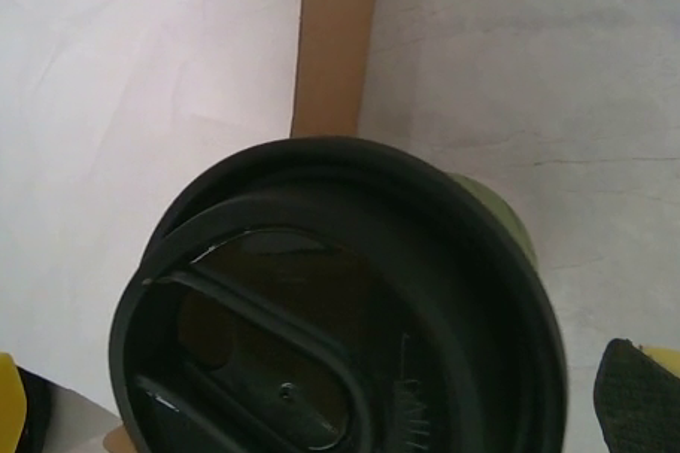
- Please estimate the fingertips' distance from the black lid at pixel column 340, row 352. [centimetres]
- 0.6 cm
